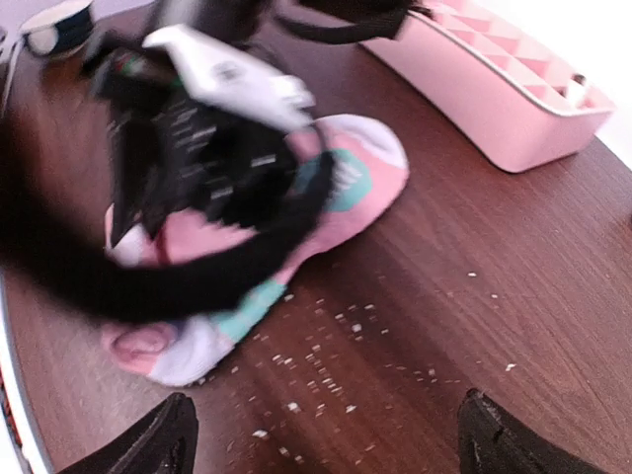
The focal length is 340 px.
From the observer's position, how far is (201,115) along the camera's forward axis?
0.070 metres

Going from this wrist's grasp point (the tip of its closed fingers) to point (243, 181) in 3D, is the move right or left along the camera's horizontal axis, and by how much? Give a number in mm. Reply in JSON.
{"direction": "left", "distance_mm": 20}

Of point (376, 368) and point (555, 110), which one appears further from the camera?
point (555, 110)

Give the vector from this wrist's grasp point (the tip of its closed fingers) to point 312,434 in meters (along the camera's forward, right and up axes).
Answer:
(0.050, -0.006, -0.041)

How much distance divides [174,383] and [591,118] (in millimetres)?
409

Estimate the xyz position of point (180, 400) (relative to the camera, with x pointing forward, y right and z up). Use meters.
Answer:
(0.084, -0.041, -0.049)

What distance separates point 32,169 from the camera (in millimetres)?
209

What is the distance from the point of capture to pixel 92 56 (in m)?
0.099

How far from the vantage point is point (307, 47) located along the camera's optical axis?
0.366 meters

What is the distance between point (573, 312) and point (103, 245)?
33.5 centimetres

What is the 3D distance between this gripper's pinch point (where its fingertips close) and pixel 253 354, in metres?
0.079

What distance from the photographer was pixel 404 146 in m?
0.274

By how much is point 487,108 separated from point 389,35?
6.33 inches

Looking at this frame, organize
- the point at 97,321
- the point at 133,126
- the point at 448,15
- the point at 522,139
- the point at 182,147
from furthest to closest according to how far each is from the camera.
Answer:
the point at 448,15
the point at 522,139
the point at 97,321
the point at 133,126
the point at 182,147

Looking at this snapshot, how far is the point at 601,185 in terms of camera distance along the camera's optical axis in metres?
0.313

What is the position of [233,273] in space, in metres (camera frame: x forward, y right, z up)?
(0.176, -0.047, -0.021)

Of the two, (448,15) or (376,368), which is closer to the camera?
(376,368)

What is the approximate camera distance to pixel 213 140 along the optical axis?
71mm

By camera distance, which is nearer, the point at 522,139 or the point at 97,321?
the point at 97,321

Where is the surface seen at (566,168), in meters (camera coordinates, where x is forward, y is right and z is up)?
(0.313, 0.286, 0.078)

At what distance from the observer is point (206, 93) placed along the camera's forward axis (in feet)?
0.235

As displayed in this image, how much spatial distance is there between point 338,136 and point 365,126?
25 millimetres

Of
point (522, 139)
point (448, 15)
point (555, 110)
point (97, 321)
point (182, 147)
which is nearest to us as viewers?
point (182, 147)

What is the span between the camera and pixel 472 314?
0.191m

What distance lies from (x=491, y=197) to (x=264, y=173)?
0.238 meters

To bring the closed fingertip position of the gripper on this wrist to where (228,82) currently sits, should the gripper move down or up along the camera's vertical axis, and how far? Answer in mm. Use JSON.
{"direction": "up", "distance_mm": 95}

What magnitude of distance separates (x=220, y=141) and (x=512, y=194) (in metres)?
0.272
